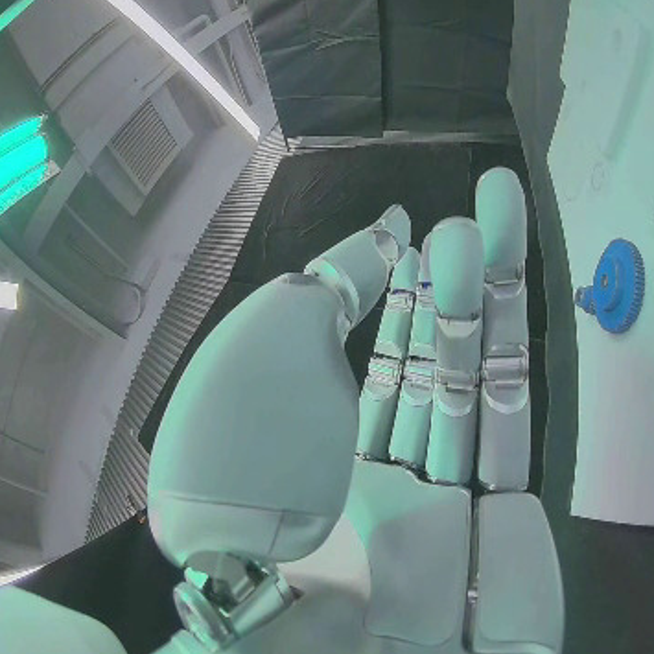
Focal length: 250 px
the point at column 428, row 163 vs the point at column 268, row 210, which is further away point at column 268, row 210
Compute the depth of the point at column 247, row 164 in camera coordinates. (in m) 1.60
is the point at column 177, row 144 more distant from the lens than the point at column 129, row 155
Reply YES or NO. YES
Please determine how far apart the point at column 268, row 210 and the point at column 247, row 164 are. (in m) 0.60
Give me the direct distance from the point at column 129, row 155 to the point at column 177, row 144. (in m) 0.42
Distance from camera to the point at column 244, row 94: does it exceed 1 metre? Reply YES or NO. YES
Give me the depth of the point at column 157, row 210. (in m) 1.64
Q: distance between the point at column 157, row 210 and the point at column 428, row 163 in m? 1.92
